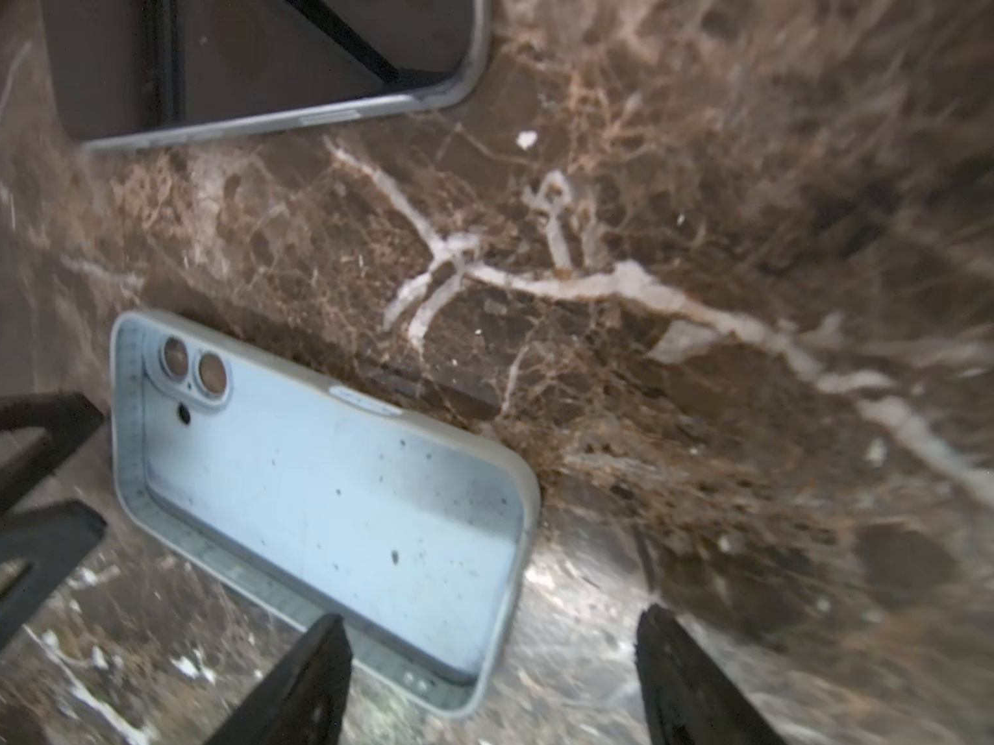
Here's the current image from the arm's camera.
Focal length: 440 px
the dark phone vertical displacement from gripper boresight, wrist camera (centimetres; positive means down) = -10.9
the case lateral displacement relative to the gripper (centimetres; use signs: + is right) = -4.9
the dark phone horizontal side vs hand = left
